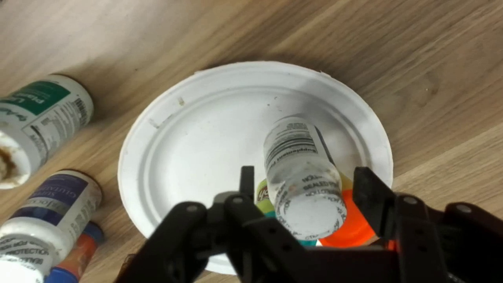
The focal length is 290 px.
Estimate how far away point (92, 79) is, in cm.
20.3
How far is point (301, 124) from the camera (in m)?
0.209
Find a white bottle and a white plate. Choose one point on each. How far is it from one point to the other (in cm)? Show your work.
White bottle: at (301, 171), depth ≈ 16.6 cm
White plate: at (199, 130), depth ≈ 21.8 cm
Gap in the image plane ≈ 7.3 cm
Depth gap = 21.8 − 16.6 = 5.2 cm
Straight-line distance = √(gap in the image plane² + depth gap²) = √(7.3² + 5.2²) = 9.0 cm
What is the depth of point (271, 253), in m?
0.084
